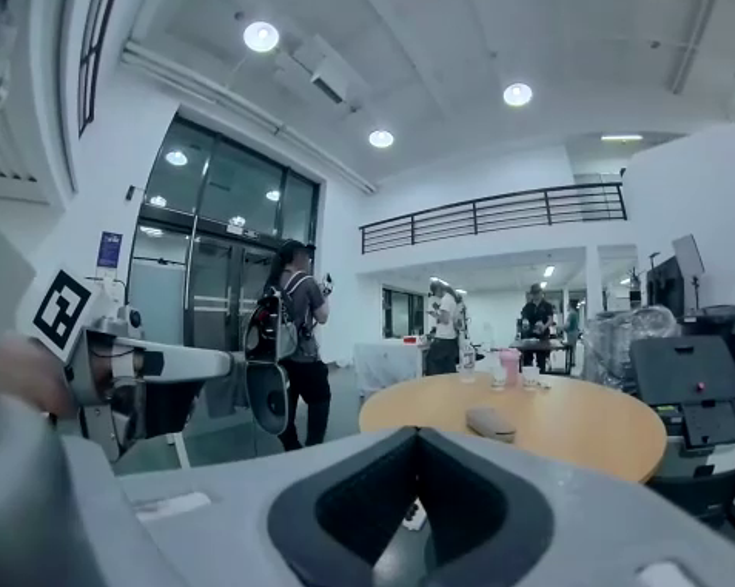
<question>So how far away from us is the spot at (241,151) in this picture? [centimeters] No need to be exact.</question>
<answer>422</answer>
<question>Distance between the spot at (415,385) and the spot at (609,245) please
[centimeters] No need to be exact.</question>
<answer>461</answer>
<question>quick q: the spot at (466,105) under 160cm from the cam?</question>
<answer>no</answer>
